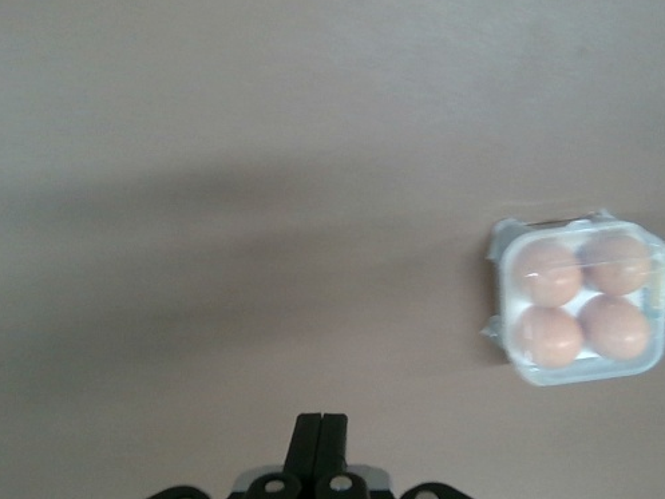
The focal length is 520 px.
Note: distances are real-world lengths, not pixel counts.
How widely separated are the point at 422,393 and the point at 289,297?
0.421ft

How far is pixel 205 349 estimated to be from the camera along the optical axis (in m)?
0.383

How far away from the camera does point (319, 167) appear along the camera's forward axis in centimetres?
35.1

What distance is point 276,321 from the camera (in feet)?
1.244

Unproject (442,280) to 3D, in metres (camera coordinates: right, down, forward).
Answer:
(0.080, 0.022, 0.375)

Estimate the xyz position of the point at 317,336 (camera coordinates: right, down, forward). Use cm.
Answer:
(-1.0, 6.4, 38.3)

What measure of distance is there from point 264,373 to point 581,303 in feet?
0.763

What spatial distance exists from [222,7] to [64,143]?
135 millimetres

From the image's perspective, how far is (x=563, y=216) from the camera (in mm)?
365

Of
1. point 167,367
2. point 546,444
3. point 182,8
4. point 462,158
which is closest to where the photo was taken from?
point 182,8

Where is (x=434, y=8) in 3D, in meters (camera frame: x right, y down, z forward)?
(0.065, -0.154, 0.327)

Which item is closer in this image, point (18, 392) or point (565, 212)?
point (565, 212)

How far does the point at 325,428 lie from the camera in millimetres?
150

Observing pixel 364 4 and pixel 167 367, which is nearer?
pixel 364 4

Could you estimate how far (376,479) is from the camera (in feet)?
1.360

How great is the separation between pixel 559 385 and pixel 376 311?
0.530 feet

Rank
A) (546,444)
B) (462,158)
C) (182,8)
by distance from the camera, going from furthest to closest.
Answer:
(546,444), (462,158), (182,8)

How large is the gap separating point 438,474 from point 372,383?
10.1 centimetres

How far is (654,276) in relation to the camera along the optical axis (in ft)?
1.051

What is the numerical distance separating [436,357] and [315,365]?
0.092 m

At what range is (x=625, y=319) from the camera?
331mm

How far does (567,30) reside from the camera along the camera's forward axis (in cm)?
33.2

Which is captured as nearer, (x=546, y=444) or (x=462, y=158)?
(x=462, y=158)
